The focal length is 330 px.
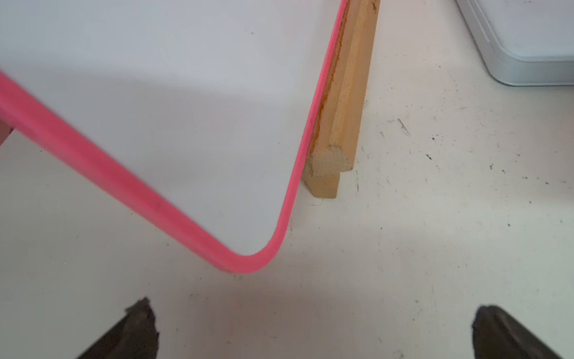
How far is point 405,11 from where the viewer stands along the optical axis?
1.016ft

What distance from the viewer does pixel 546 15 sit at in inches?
9.30

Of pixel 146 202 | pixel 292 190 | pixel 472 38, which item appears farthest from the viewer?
pixel 472 38

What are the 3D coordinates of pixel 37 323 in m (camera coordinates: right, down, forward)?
(-0.129, 0.068, 0.194)

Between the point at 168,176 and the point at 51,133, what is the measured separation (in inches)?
1.19

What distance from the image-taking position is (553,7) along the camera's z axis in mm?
242

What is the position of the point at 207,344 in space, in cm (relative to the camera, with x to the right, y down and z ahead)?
(-3.8, 7.4, 17.6)

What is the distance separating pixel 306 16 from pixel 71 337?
0.200 meters

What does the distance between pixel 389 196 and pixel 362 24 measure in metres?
0.107

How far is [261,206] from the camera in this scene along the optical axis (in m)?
0.134

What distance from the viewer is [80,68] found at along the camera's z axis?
81 mm

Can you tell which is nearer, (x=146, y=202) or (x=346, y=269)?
(x=146, y=202)

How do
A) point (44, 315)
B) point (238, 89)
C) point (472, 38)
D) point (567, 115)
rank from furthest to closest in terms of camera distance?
point (472, 38) > point (567, 115) > point (44, 315) > point (238, 89)

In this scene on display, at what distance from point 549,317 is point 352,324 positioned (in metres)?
0.095

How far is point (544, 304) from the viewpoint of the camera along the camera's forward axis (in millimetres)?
162

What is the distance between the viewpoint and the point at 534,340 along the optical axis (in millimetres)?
77

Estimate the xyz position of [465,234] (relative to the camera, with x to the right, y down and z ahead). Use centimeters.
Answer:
(10.2, 2.9, 18.5)

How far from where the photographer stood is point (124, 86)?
8.9cm

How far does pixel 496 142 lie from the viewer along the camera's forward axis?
214 mm

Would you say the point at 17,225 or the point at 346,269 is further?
the point at 17,225

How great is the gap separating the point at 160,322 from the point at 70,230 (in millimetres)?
89

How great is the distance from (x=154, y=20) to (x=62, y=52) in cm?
2.8

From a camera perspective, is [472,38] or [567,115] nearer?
[567,115]
